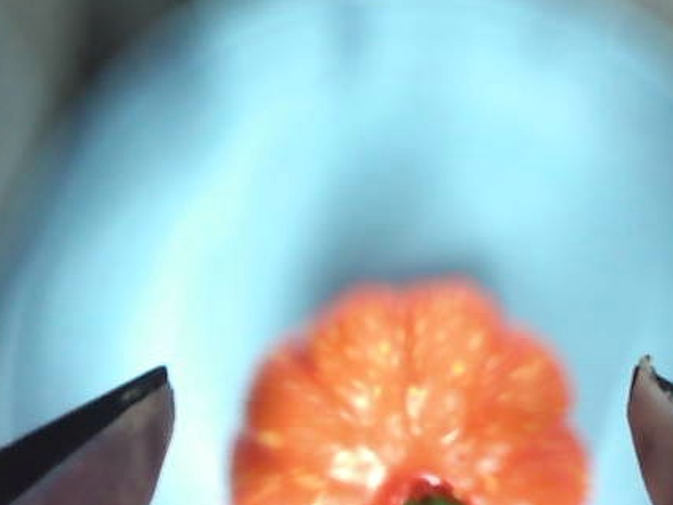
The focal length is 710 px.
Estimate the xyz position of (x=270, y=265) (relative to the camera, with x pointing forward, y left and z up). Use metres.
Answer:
(0.197, 0.018, -0.004)

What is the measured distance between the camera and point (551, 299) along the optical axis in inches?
7.53

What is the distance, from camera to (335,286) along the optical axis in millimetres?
196

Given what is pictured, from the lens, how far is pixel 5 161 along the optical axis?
16.1 centimetres

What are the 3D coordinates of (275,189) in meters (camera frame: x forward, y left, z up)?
(0.196, 0.016, 0.017)

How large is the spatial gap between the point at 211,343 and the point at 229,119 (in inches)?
2.36

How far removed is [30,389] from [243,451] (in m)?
0.073

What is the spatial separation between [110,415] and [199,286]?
8.9 cm

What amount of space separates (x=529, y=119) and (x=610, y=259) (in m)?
0.044

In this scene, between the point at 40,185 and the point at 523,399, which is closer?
the point at 523,399

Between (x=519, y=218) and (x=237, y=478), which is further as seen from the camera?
(x=519, y=218)

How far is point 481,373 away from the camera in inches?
5.33

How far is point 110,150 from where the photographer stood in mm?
182

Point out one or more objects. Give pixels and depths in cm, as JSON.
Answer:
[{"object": "plate", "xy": [407, 138], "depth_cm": 19.4}, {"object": "pumpkin", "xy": [415, 464], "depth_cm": 13.6}]

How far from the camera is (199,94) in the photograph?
183 millimetres

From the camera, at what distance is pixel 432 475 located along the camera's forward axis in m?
0.136

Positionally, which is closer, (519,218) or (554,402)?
(554,402)

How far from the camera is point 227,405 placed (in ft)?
0.643
